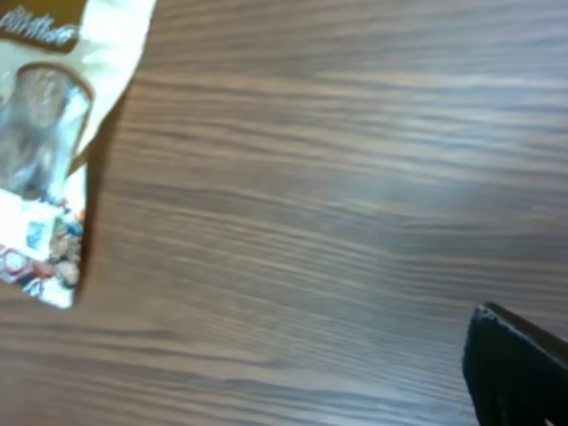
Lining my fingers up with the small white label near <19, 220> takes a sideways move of 139mm to the left.
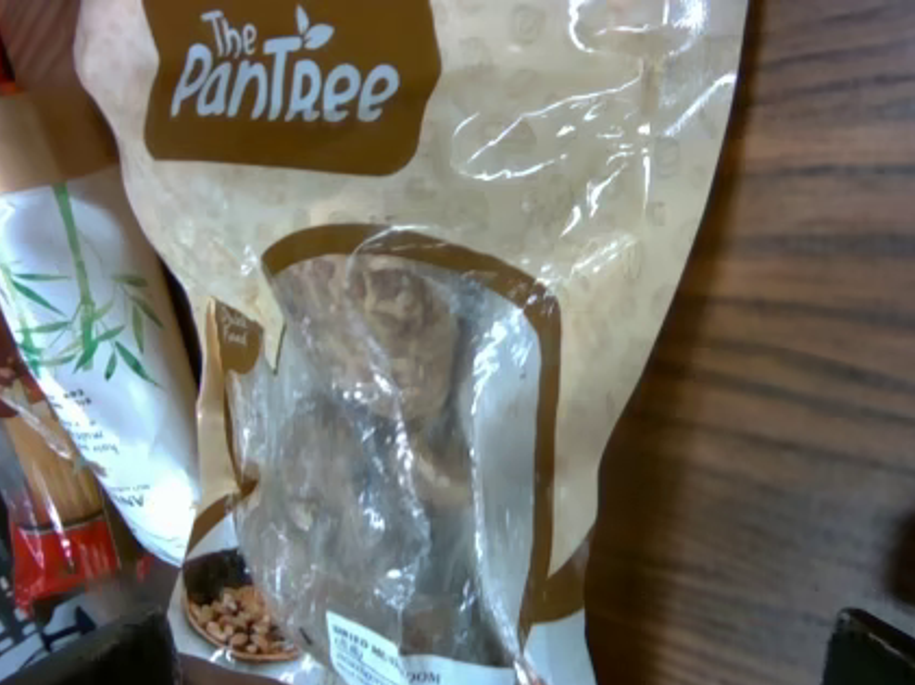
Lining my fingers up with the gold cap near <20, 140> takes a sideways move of 137mm to the left.
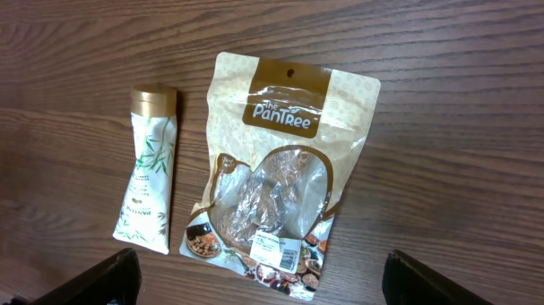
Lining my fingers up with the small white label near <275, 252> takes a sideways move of 15mm to the right.
